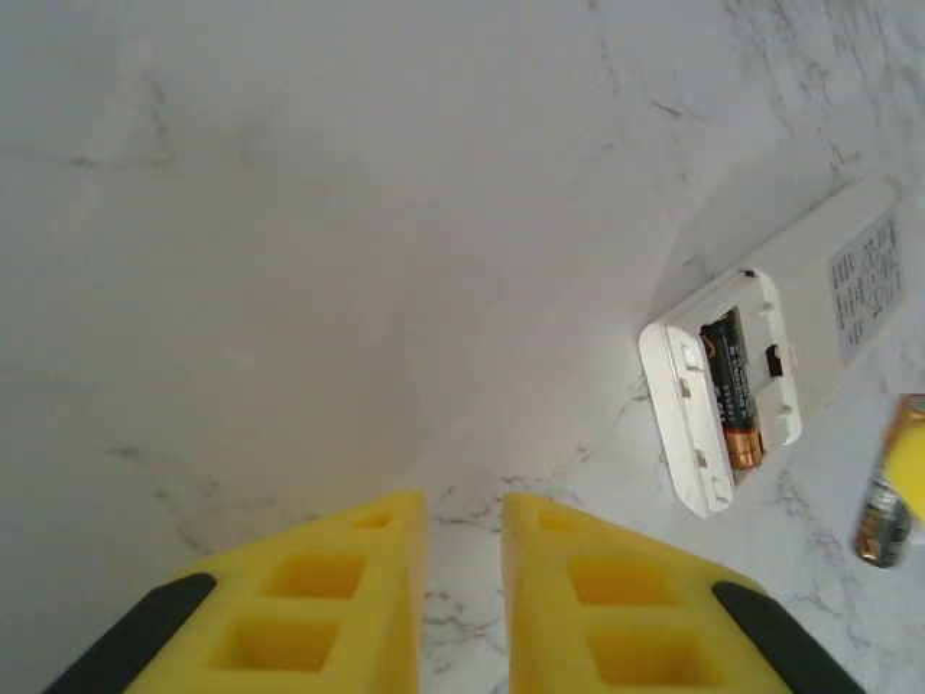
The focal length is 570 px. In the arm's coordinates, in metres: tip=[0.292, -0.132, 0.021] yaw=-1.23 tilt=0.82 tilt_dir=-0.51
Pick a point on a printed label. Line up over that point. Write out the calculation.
Printed label: at (865, 275)
Spot straight below the gripper: (424, 503)
Offset right in the image ≈ 0.157 m
Offset up in the image ≈ 0.053 m
Image right, in the arm's axes = (cos(yaw), sin(yaw)) = (cos(-1.23), sin(-1.23)) = (0.334, -0.942)
Image up, in the arm's axes = (-sin(yaw), cos(yaw)) = (0.942, 0.334)
Move = offset right × image right + offset up × image up = 0.157 × (0.334, -0.942) + 0.053 × (0.942, 0.334) = (0.102, -0.130) m
Target = tip + move = (0.292, -0.132) + (0.102, -0.130) = (0.394, -0.262) m
Length of the move = √(0.102² + (-0.130)²) = 0.165 m
Lined up to begin with (within 0.02 m)? 0.165 ≥ 0.02, so no
